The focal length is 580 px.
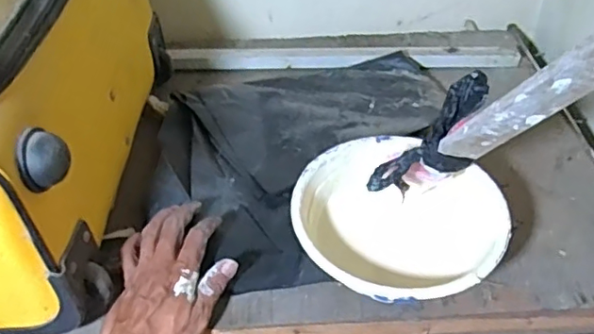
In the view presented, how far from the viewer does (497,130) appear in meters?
0.418

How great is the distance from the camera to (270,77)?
31.48 inches

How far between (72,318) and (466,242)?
0.351m

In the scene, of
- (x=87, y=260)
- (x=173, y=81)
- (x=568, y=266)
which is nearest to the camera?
(x=87, y=260)

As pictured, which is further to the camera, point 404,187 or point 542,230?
point 542,230

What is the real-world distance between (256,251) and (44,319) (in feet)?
0.651

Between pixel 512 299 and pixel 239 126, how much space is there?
36.0 centimetres

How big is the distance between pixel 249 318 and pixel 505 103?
0.970ft

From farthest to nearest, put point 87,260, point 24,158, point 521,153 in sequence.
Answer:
point 521,153 > point 87,260 > point 24,158

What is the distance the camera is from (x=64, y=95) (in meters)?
0.481

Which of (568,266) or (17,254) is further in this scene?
(568,266)

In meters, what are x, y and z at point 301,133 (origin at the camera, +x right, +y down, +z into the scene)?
(0.005, -0.040, 0.706)

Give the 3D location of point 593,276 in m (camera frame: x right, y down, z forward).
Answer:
(0.281, 0.104, 0.553)

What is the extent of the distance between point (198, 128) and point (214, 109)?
0.040 m

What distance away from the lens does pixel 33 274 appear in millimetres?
455

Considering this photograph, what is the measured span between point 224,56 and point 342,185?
297mm

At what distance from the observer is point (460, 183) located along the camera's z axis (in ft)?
1.881

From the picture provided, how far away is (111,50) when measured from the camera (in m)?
0.582

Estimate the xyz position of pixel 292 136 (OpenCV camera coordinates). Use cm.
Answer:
(-0.5, -3.7, 70.2)

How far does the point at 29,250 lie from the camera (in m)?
0.441

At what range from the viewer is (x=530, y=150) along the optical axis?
687 millimetres

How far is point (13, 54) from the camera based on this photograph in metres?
0.433
